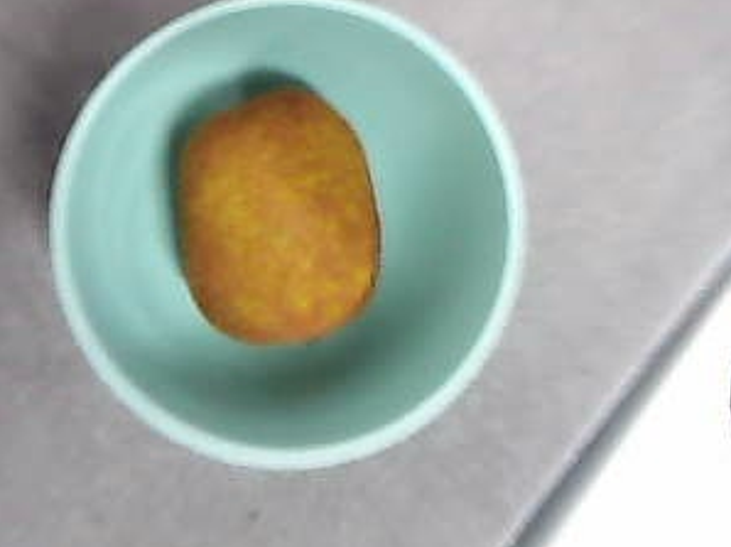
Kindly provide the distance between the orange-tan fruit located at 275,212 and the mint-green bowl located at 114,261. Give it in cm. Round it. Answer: My estimate is 5 centimetres.
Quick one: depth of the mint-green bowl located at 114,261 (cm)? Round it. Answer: It's 31 centimetres away.
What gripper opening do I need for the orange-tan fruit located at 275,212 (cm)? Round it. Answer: I'd put it at 6 centimetres.
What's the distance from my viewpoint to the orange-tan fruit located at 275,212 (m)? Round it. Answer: Roughly 0.30 metres from the viewpoint.
